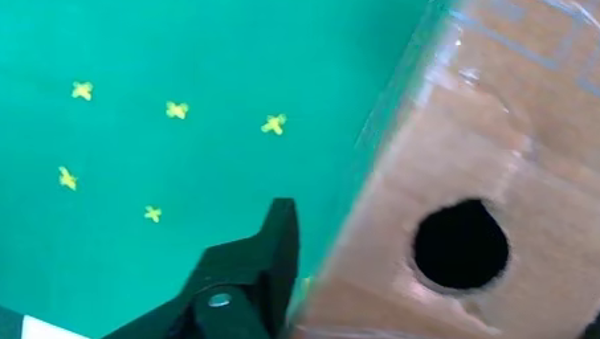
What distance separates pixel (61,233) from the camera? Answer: About 46 centimeters from the camera.
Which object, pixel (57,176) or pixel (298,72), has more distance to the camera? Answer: I'd go with pixel (57,176).
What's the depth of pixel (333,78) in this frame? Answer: Depth: 36 centimeters.
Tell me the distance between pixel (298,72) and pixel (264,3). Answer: Estimated: 4 centimeters.
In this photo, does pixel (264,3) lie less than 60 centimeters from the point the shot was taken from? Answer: yes
